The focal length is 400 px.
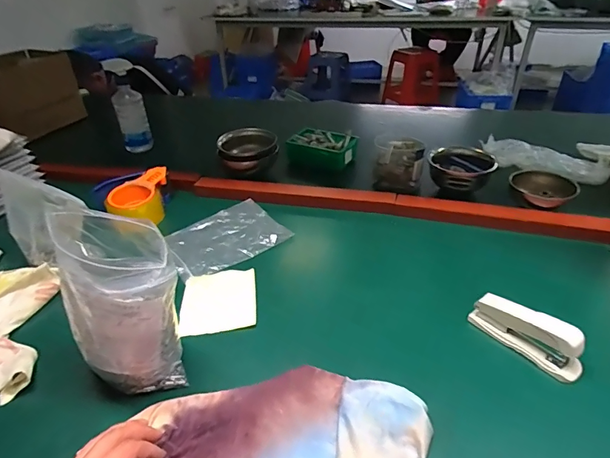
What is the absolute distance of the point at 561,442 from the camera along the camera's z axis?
0.454 meters

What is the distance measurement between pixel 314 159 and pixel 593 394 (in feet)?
2.115

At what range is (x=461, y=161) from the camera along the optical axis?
30.57 inches

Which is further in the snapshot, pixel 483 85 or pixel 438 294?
pixel 483 85

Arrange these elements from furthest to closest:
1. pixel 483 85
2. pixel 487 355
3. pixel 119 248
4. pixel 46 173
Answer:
1. pixel 483 85
2. pixel 46 173
3. pixel 487 355
4. pixel 119 248

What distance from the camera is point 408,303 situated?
560mm

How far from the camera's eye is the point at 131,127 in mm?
942

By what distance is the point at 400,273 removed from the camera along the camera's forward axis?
593 millimetres

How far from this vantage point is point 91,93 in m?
1.399

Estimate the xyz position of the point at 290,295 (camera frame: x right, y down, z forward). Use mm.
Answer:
(-21, 93, 560)

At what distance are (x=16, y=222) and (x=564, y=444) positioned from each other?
77.2 centimetres

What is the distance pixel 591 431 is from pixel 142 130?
3.267 feet

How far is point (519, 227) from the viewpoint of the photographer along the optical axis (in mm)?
653

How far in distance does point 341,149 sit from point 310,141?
2.76 inches

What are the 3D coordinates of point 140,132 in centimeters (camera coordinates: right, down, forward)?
(-39.5, -23.2, 96.5)

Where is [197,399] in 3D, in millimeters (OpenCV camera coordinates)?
(-116, 185, 435)

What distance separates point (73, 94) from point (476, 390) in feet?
3.960

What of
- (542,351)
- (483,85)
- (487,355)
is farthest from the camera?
(483,85)

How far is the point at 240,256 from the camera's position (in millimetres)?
649

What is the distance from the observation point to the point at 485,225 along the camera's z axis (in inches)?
26.02

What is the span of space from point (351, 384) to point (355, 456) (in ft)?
0.239

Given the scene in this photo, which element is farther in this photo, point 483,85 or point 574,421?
point 483,85
